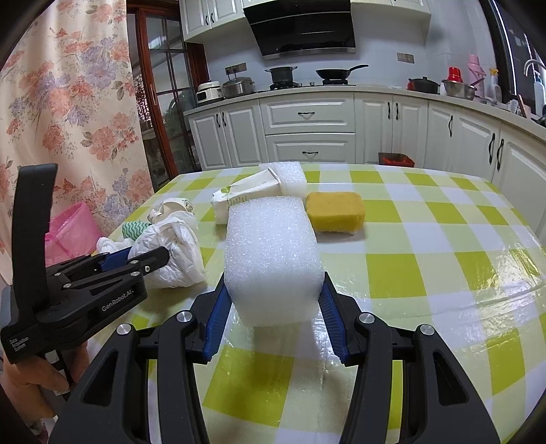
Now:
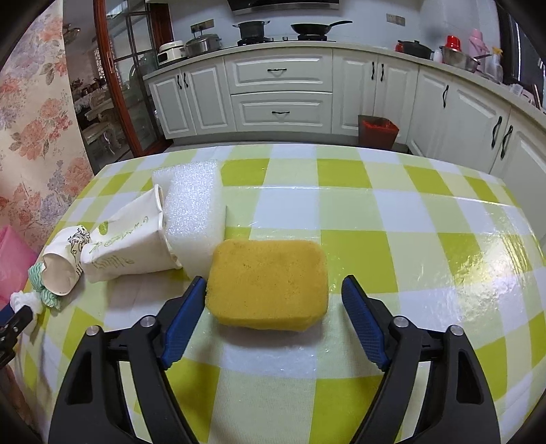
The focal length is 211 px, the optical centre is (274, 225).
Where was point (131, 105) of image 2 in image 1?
[171, 137]
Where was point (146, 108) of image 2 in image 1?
[184, 142]
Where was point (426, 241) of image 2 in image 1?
[417, 205]
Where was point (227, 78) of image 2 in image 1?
[262, 120]
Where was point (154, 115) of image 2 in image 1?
[191, 150]
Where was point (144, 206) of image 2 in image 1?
[261, 177]
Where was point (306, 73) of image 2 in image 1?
[331, 116]
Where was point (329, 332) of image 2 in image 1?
[367, 236]
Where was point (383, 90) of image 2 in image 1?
[399, 127]
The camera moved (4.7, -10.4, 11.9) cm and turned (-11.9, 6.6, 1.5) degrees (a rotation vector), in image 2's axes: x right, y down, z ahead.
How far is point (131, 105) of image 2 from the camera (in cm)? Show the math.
In image 1: (171, 137)
Lens distortion: too large to triangulate
Depth ≈ 139.7 cm
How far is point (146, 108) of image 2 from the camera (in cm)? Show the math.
In image 1: (184, 142)
Lens distortion: too large to triangulate
Depth ≈ 157.7 cm
